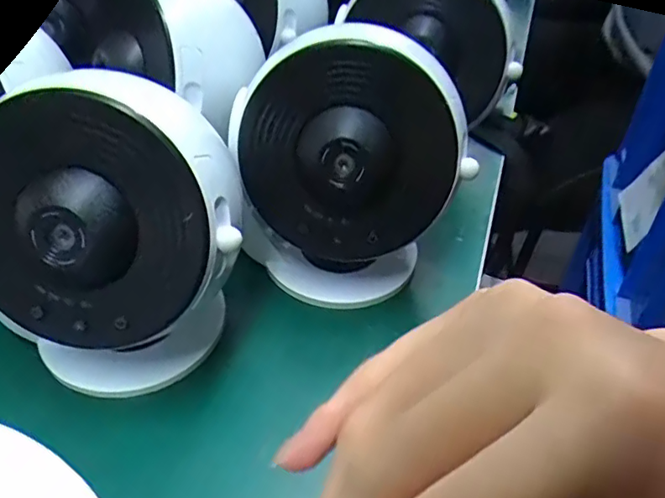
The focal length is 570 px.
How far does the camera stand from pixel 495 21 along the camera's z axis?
321mm

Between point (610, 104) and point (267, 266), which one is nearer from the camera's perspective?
point (267, 266)

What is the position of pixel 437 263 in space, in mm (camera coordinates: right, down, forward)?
(60, 8, 325)

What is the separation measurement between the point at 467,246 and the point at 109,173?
20.9 cm

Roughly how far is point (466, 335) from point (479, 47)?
0.895 feet

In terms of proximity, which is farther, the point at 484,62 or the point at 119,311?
the point at 484,62

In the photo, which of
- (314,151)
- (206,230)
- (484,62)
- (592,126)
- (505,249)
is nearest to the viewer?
(206,230)

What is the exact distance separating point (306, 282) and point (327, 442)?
0.555ft

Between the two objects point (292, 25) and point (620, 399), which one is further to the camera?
point (292, 25)

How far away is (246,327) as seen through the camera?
31.5cm

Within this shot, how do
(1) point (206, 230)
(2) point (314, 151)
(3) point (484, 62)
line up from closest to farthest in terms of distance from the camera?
(1) point (206, 230) < (2) point (314, 151) < (3) point (484, 62)

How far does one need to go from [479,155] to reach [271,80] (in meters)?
0.194

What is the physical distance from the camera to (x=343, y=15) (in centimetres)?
34.2

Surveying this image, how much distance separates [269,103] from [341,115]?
0.032 m

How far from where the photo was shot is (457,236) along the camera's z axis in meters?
0.335

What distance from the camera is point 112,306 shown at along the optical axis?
0.712ft

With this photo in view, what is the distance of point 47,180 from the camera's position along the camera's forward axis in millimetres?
202

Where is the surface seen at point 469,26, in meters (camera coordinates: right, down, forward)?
(0.081, -0.131, 0.335)

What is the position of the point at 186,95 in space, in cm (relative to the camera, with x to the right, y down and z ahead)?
(-7.1, -7.5, 27.6)

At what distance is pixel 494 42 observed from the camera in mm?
325

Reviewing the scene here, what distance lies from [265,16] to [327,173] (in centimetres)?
15.4

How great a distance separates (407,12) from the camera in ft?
1.043

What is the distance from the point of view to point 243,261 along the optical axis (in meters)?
0.309
